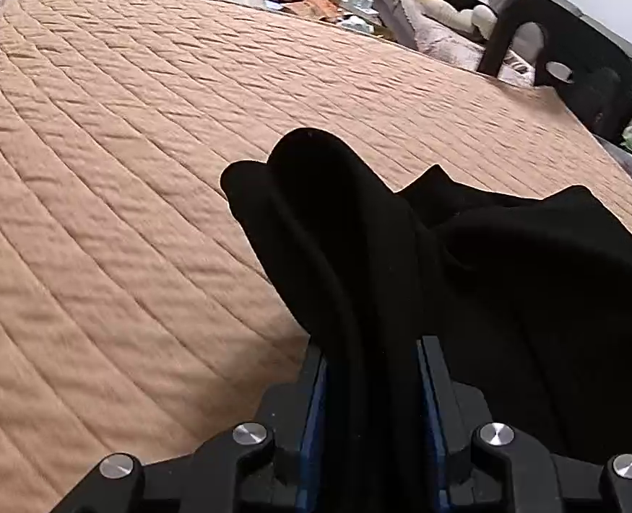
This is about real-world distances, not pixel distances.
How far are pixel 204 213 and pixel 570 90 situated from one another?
789mm

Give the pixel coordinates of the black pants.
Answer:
(521, 299)

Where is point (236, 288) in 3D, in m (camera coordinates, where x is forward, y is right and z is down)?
(0.223, -0.040, 0.017)

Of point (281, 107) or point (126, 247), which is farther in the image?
point (281, 107)

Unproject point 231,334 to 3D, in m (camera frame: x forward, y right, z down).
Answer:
(0.205, -0.040, 0.037)

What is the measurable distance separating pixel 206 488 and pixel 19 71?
355 millimetres

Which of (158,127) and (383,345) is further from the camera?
(158,127)

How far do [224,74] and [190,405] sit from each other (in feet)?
0.953

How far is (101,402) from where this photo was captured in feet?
0.528

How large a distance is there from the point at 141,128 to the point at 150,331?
0.506ft

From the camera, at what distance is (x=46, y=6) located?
14.02 inches

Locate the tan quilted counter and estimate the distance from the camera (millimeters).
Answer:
[52, 241], 200 millimeters

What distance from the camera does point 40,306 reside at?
0.176 metres

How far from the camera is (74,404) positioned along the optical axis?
0.156 meters

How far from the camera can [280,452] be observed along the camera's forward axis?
0.254 ft

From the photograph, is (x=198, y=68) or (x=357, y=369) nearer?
(x=357, y=369)

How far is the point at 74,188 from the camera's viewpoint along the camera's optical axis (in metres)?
0.226

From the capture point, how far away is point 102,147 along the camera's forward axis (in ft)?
0.840

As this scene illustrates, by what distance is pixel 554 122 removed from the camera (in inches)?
24.68
